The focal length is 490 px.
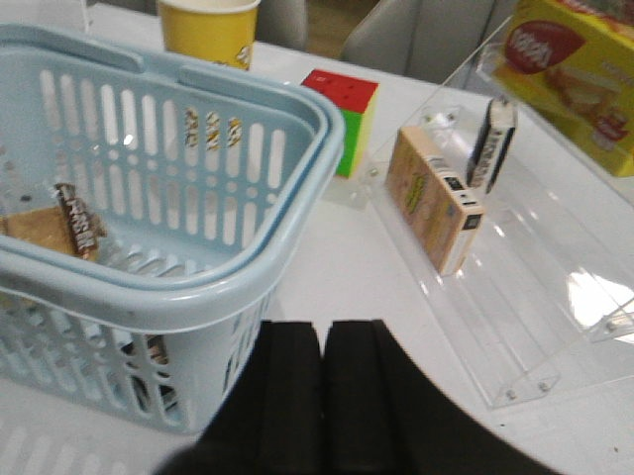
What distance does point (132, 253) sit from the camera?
1.544 ft

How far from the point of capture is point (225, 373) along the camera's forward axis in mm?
321

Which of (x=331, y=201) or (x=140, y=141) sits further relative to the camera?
(x=331, y=201)

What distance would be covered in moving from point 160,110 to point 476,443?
381 mm

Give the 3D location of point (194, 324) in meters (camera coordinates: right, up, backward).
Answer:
(-0.053, -0.043, -0.216)

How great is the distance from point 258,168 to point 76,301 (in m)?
0.23

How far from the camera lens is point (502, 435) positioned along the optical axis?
14.89 inches

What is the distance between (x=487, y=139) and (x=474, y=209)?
0.07m

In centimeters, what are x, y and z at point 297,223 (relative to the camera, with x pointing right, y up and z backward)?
(-0.9, 0.2, -26.0)

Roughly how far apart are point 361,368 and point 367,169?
0.52 metres

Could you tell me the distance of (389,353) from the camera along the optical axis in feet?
0.32

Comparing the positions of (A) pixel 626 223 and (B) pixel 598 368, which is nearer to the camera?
(B) pixel 598 368

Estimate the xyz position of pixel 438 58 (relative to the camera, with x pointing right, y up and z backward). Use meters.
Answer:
(0.250, 0.337, -0.987)

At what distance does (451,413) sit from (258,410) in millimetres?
30

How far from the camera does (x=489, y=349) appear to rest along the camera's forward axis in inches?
17.31

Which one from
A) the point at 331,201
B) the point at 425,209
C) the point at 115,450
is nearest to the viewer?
the point at 115,450

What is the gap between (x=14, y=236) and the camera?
0.40 meters

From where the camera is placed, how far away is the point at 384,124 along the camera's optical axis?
0.73m

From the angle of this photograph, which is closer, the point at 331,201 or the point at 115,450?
the point at 115,450

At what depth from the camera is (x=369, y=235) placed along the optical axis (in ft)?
1.77

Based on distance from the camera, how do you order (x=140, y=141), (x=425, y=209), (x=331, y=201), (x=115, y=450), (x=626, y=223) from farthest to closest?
(x=626, y=223) > (x=331, y=201) > (x=425, y=209) > (x=140, y=141) > (x=115, y=450)

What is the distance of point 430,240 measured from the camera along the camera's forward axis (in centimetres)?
50.1

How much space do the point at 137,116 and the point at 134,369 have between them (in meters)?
0.21
